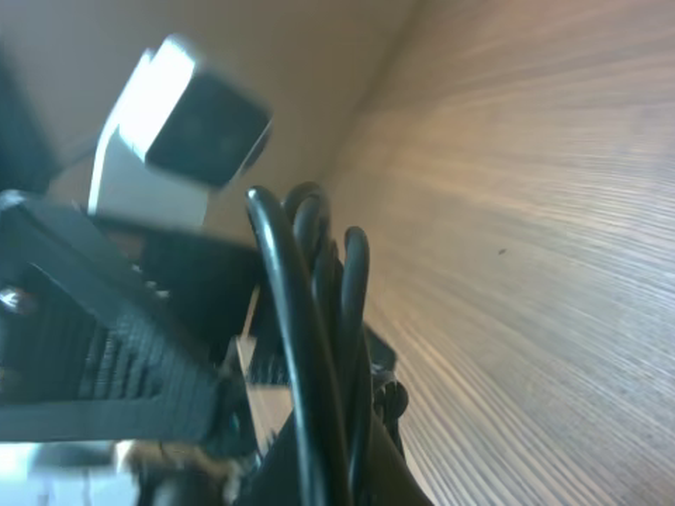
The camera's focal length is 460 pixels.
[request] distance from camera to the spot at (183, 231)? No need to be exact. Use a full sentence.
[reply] Seen from the camera, the spot at (183, 231) lies at a depth of 18cm.
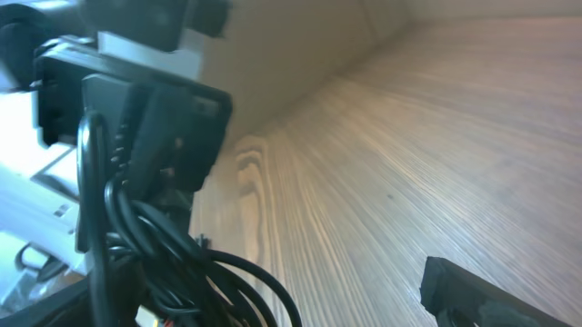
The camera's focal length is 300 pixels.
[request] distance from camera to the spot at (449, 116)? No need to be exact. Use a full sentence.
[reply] Seen from the camera, the spot at (449, 116) lies at a depth of 46cm.
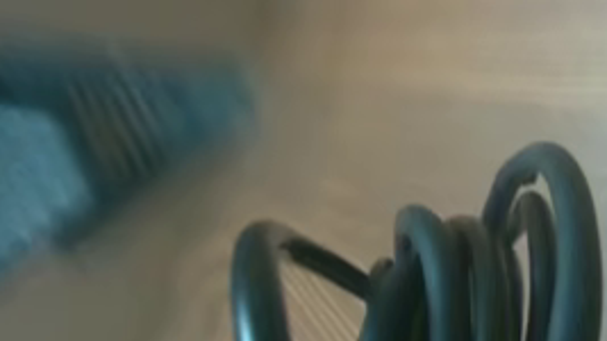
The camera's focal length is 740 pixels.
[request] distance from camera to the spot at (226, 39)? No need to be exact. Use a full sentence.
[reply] Seen from the camera, the spot at (226, 39) lies at a depth of 87cm.
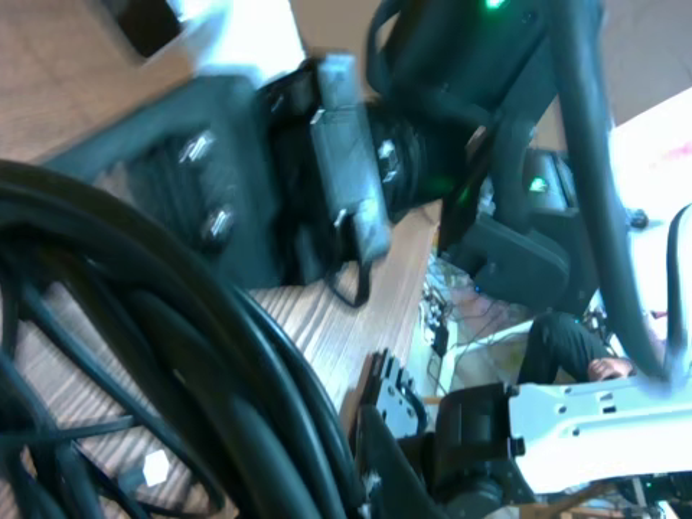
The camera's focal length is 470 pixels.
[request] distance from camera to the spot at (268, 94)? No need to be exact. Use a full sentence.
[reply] Seen from the camera, the spot at (268, 94) lies at a depth of 13cm.
